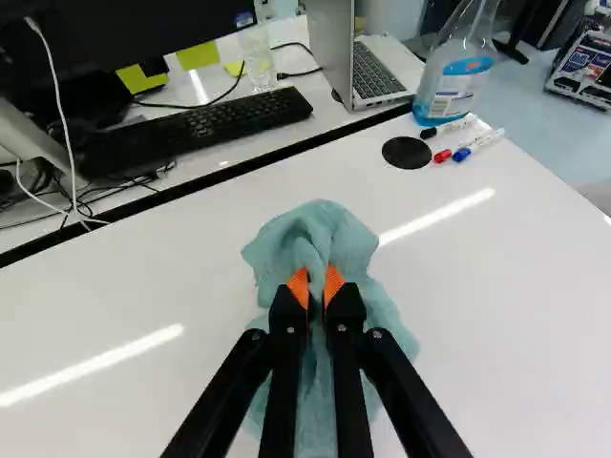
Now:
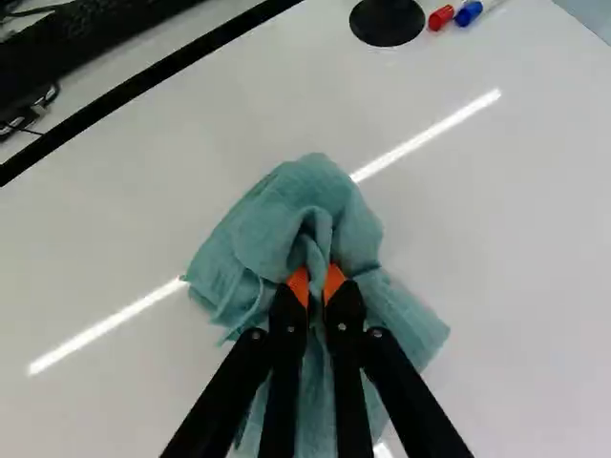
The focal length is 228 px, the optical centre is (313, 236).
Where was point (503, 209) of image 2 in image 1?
[490, 285]
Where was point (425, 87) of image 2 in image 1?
[432, 197]
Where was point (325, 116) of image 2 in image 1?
[363, 208]
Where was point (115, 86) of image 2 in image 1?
[218, 169]
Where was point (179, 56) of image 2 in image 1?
[264, 156]
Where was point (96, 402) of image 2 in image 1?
[163, 405]
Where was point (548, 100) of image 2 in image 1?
[518, 213]
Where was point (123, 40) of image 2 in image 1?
[227, 140]
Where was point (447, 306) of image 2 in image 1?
[453, 353]
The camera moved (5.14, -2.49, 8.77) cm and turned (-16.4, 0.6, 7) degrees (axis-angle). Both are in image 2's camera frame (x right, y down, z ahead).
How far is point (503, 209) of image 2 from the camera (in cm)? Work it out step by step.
Same point in image 1: (490, 285)
Lens distortion: small
Corrected for the turn = (490, 285) rotated by (16.4, -0.6, -7) degrees = (486, 198)
Shift in x = 486 − 503 = -17 px
Pixels from centre = 486 − 313 = 173 px
Depth = (focal length × move right − pixels from centre × move ahead) ÷ shift = (228 × 5.14 − 173 × 8.77) ÷ (-17) = (1171.92 − 1517.21) ÷ (-17) = -345.29 ÷ (-17) = 20.3 cm
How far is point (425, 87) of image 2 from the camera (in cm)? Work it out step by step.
Same point in image 1: (432, 197)
Lens distortion: small
Corrected for the turn = (432, 197) rotated by (16.4, -0.6, -7) degrees = (431, 109)
Shift in y = 109 − 87 = 22 px
Pixels from centre = 109 − 236 = -127 px
Depth = (focal length × move down − pixels from centre × move ahead) ÷ shift = (228 × (-2.49) − (-127) × 8.77) ÷ 22 = (-567.72 − (-1113.79)) ÷ 22 = 546.07 ÷ 22 = 24.8 cm
